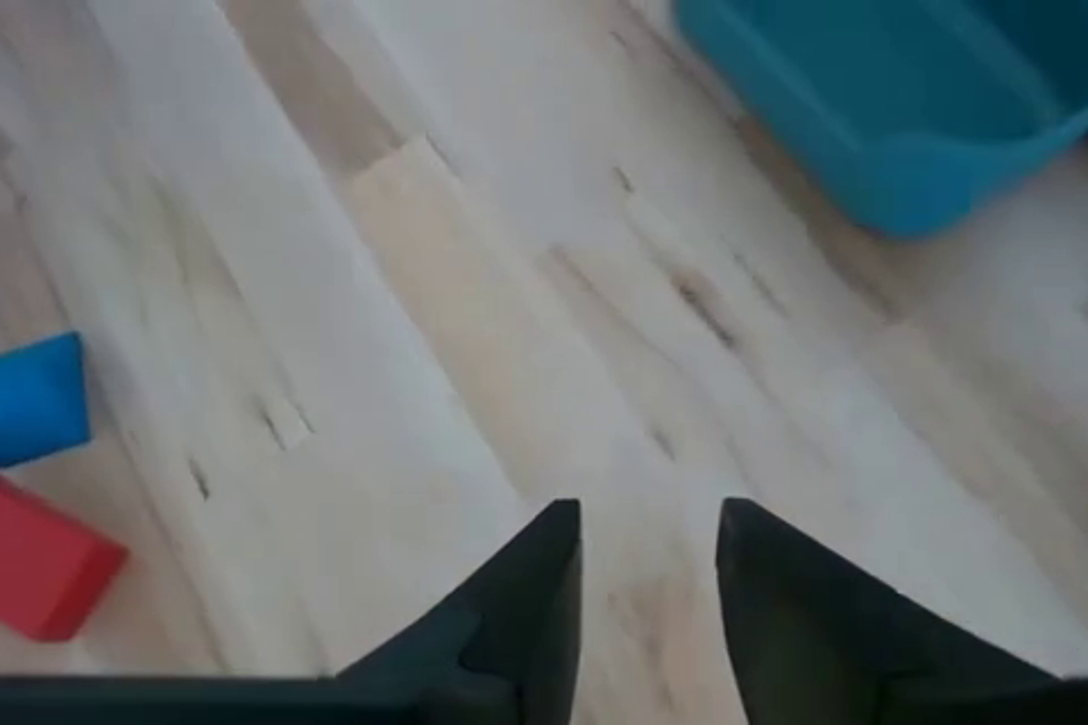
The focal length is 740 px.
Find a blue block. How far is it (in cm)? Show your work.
Pixel: (19, 399)
Edge pixels: (6, 352), (41, 455)
Apparent size = sqrt((41 - 6)**2 + (455 - 352)**2) = 109 px
Physical size ~ 3.4 cm
Distance from the camera = focal length * physical size / apparent size = 740 * 3.4 / 109 = 23.1 cm
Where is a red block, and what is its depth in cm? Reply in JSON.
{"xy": [23, 563], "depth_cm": 20.8}
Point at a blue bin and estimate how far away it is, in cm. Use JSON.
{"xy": [921, 94], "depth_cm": 25.4}
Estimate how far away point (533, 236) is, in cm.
24.8
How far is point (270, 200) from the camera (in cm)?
25.9
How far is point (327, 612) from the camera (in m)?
0.213
